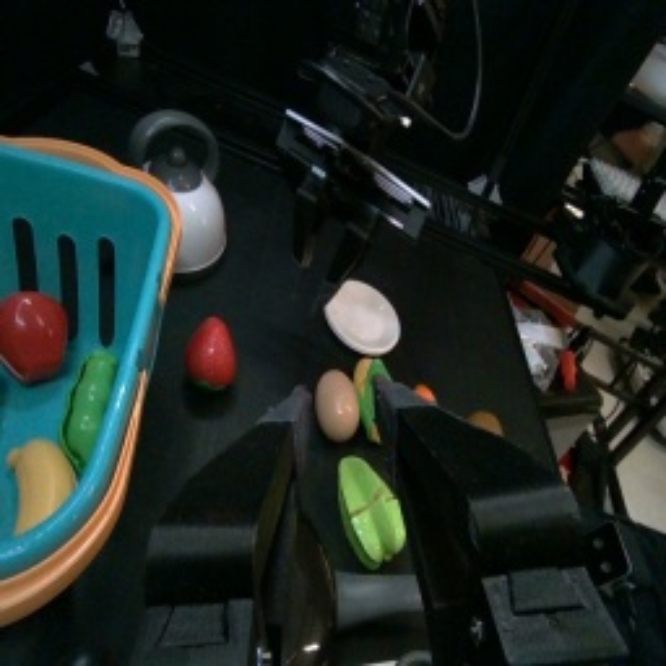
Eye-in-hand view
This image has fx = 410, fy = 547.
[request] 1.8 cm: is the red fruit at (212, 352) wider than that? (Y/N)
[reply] Y
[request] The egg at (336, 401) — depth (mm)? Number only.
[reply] 389
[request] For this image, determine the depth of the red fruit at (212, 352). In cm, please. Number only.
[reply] 36
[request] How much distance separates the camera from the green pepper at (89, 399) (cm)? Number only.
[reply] 31
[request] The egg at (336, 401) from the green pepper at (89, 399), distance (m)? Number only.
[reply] 0.21
